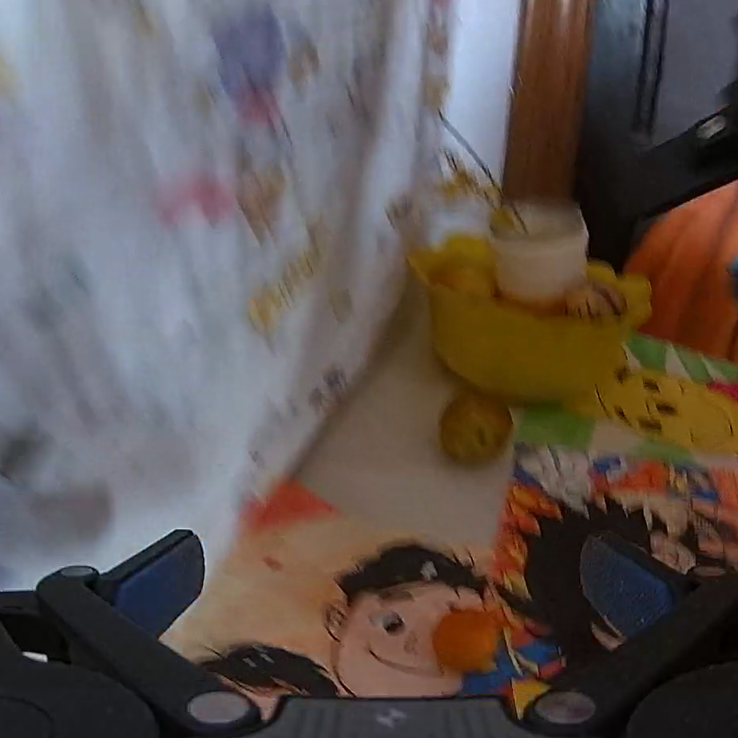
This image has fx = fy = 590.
Prompt: Is the yellowish fruit at (474,423) over 10 cm wide? Yes or no?
Response: No

Prompt: In camera terms, the target is the yellow bowl at (517,355): what left/right, up/down and forward/back move should the yellowish fruit at (474,423) make to get there? Report lengths in cm.
Response: Right 4.1 cm / up 5.0 cm / forward 5.1 cm

